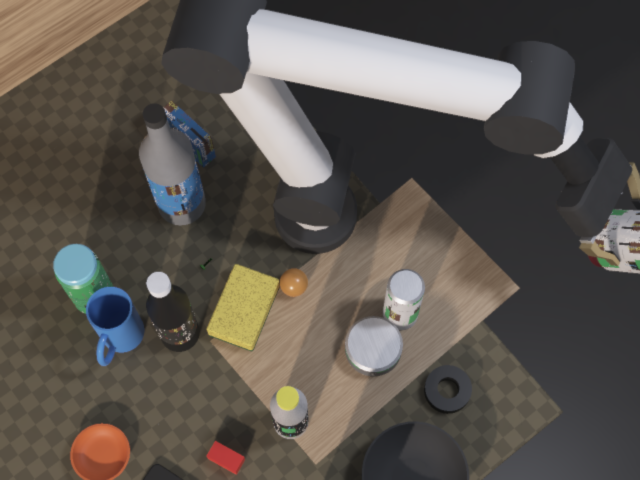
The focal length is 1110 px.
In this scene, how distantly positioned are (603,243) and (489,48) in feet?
4.753

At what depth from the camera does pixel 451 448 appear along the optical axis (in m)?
1.570

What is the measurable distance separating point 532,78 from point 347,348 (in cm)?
50.2

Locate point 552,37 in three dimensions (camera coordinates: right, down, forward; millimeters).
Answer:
(610, -531, 2900)

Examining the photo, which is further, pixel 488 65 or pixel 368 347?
pixel 368 347

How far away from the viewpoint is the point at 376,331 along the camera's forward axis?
5.344 ft

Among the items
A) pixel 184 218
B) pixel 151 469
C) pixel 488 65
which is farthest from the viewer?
pixel 184 218

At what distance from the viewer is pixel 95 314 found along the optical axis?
161.0cm

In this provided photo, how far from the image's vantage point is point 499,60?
1.391 m

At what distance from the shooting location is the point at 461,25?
2.915 meters

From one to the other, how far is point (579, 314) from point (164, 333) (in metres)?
1.347

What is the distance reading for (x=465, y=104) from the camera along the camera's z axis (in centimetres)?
133.6

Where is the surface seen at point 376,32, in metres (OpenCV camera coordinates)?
(0.149, -0.546, 2.909)

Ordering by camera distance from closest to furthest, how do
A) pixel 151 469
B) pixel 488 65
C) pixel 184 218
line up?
pixel 488 65 < pixel 151 469 < pixel 184 218

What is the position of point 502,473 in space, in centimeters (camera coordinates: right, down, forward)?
(41.1, 52.6, 248.9)

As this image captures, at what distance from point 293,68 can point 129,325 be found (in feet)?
1.632

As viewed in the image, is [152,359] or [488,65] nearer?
[488,65]

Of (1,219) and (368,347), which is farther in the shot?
(1,219)

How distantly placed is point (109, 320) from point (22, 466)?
245mm

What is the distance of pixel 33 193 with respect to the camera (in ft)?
5.746

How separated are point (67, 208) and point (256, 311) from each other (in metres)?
0.355

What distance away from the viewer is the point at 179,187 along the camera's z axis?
1603mm

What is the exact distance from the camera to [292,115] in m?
1.417
